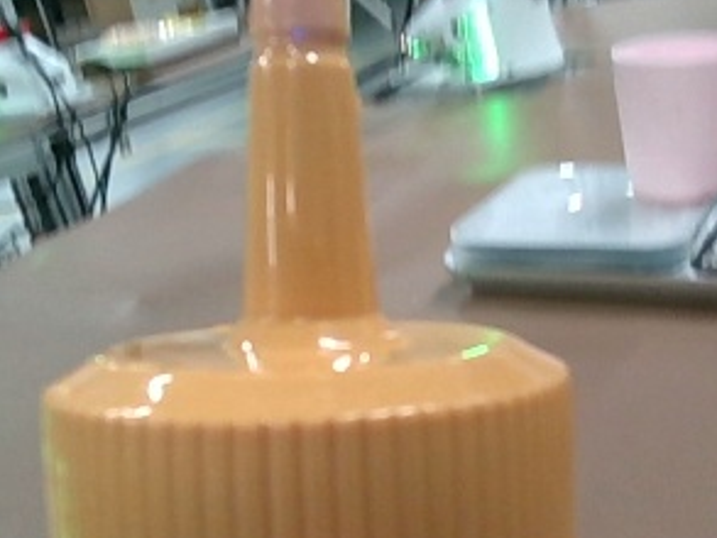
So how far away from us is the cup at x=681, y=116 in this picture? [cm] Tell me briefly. Roughly 52.4 centimeters.
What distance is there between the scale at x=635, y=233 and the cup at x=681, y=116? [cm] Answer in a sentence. It comes to 7.0 centimeters.
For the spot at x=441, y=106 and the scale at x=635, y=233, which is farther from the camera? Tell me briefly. the spot at x=441, y=106
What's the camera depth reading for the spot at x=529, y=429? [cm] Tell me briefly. 7.5 centimeters.
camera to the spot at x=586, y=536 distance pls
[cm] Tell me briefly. 34.0 centimeters from the camera.
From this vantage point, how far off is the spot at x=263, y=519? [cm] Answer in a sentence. It's roughly 6.6 centimeters from the lens.
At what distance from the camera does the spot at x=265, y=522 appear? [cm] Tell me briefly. Roughly 6.6 centimeters.
